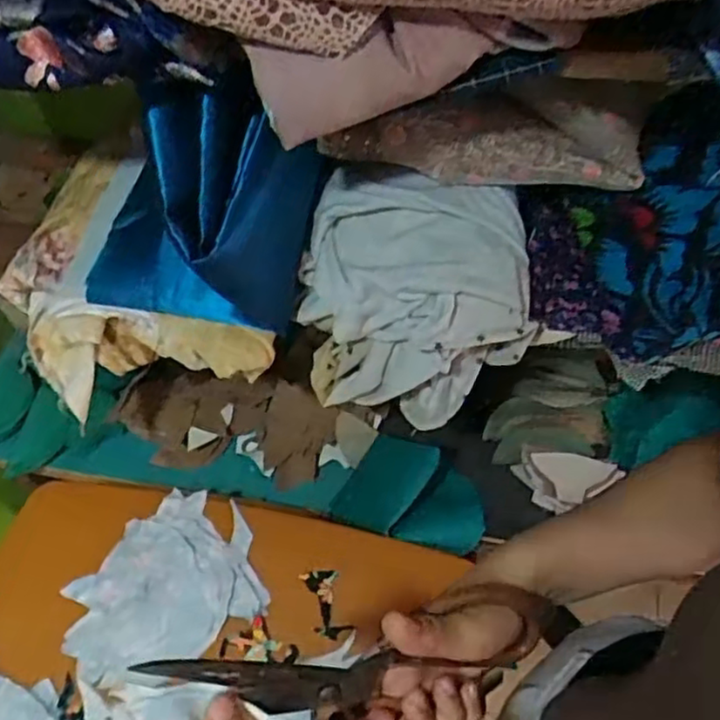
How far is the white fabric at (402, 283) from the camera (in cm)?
58.2
